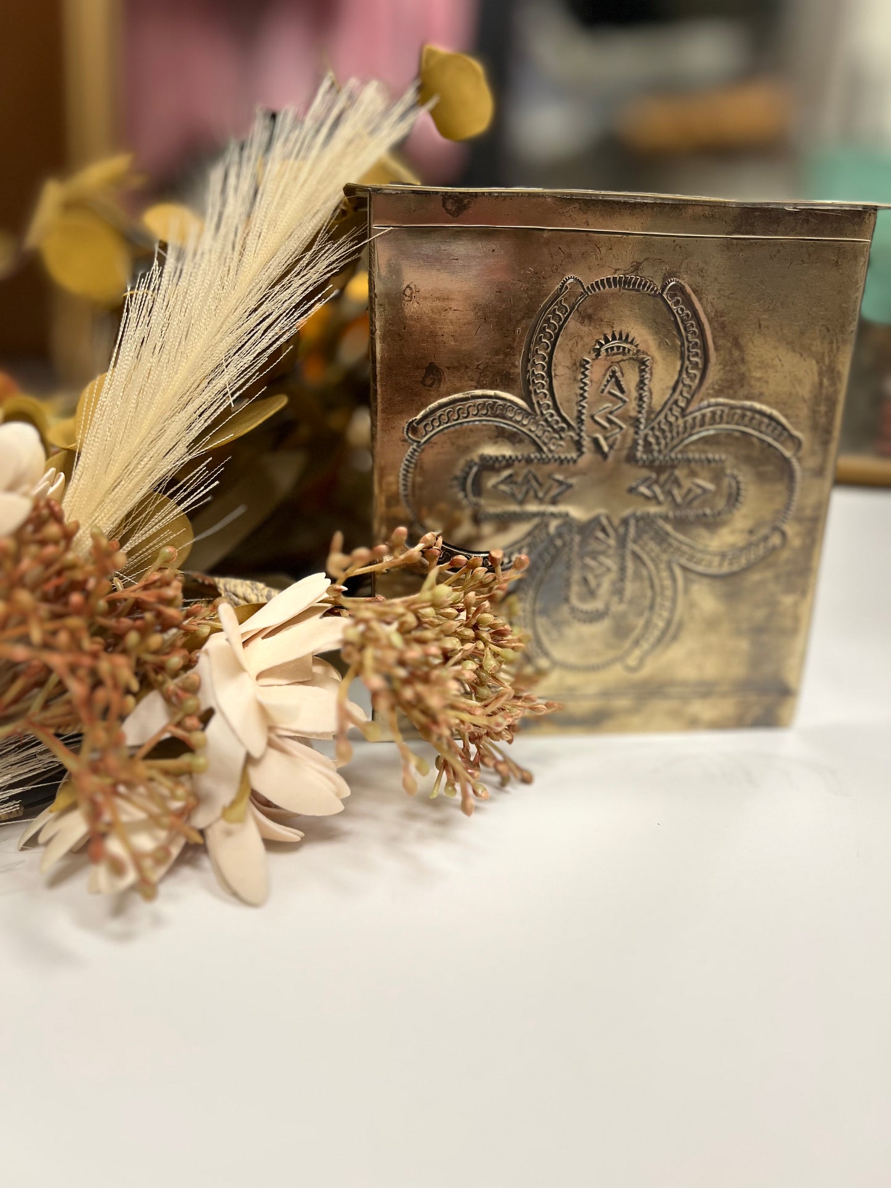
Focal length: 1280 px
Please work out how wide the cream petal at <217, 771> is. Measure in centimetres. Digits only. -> 1.0
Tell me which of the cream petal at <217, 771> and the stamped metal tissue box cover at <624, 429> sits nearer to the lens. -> cream petal
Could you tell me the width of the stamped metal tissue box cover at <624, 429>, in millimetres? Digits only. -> 135
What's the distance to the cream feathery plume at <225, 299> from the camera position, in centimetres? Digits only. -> 30.8
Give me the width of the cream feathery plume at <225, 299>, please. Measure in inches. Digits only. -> 1.5
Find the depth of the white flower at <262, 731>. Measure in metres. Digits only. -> 0.272
